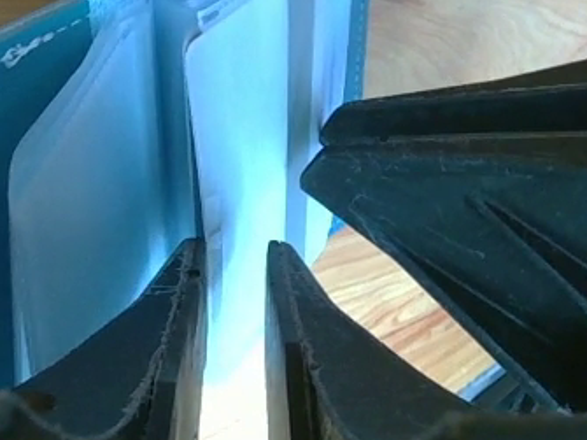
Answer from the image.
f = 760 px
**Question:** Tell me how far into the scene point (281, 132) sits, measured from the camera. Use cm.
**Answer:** 16.8

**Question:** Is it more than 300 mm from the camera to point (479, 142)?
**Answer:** No

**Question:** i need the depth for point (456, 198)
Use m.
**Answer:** 0.160

